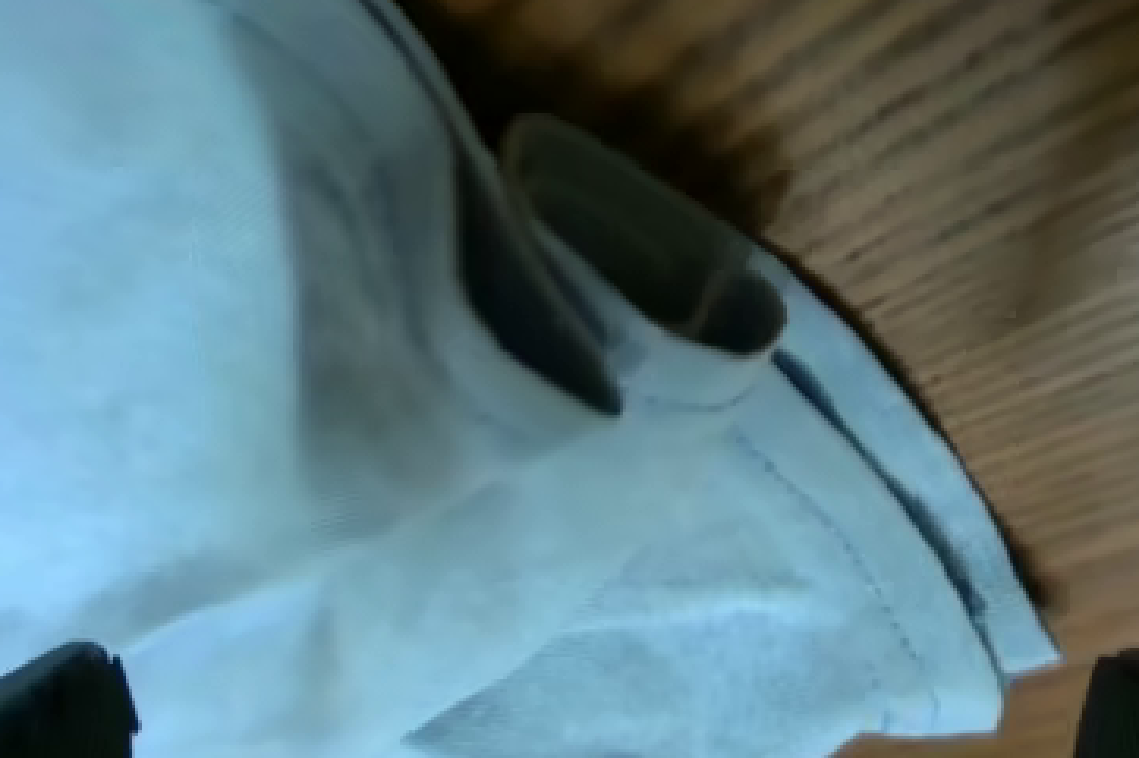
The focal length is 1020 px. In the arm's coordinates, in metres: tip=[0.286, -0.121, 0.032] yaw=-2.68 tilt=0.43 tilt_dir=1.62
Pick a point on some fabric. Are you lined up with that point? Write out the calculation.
Fabric: at (127, 356)
Spot straight below the gripper: (651, 453)
Error right in the image: about -0.069 m
Error up in the image: about -0.007 m (measured parallel to the ground, though from here the point appears above the landing spot)
Image right, in the arm's axes = (cos(yaw), sin(yaw)) = (cos(-2.68), sin(-2.68)) = (-0.895, -0.445)
Image up, in the arm's axes = (-sin(yaw), cos(yaw)) = (0.445, -0.895)
Move = error right * image right + error up * image up = -0.069 * (-0.895, -0.445) + (-0.007) * (0.445, -0.895) = (0.059, 0.037) m
Goal = tip + move = (0.286, -0.121) + (0.059, 0.037) = (0.345, -0.084) m
Distance to move = sqrt(0.059^2 + 0.037^2) = 0.070 m
Lined up (within 0.02 m)? 0.070 >= 0.02, so no
